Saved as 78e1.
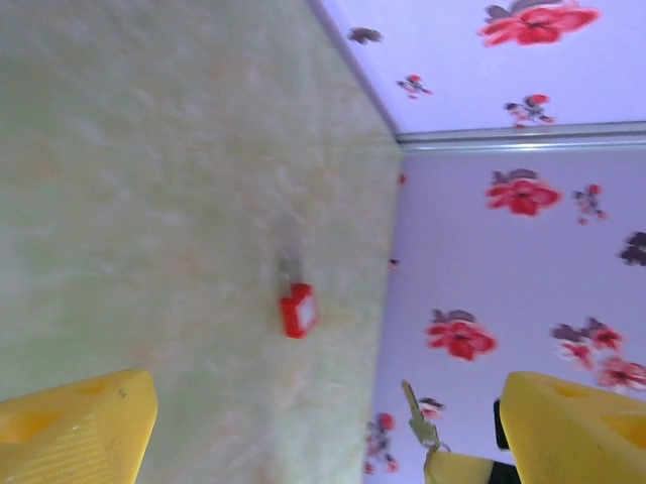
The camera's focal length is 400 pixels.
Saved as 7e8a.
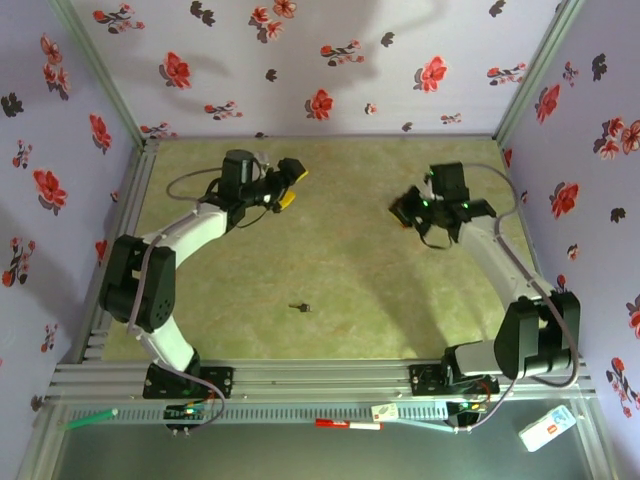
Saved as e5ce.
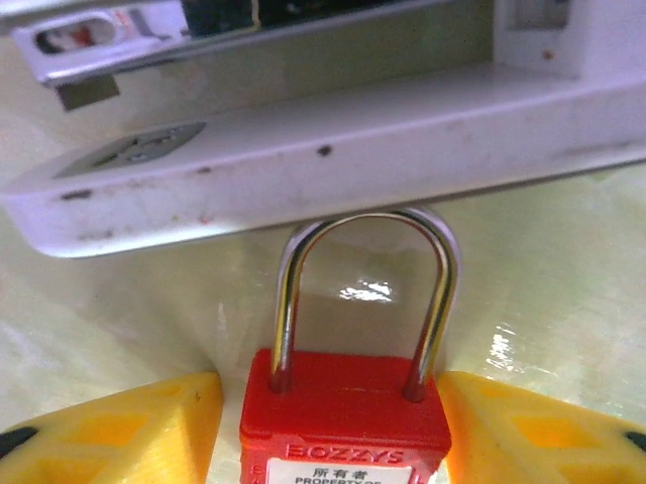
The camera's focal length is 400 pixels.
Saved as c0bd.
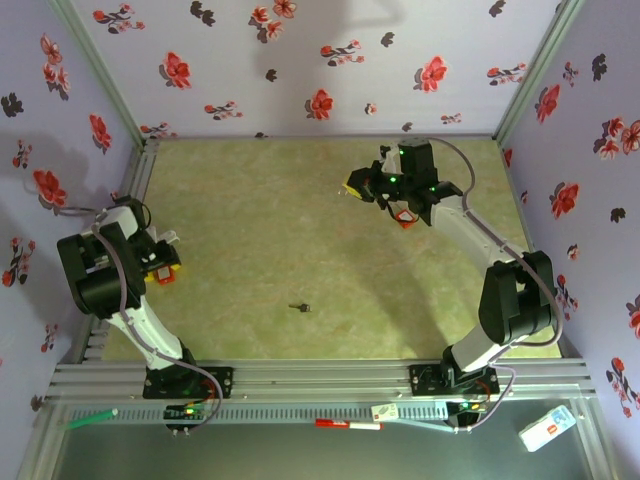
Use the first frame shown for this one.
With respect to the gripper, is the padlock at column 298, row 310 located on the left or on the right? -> Left
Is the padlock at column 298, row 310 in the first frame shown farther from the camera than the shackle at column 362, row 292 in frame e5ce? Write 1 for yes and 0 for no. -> 1
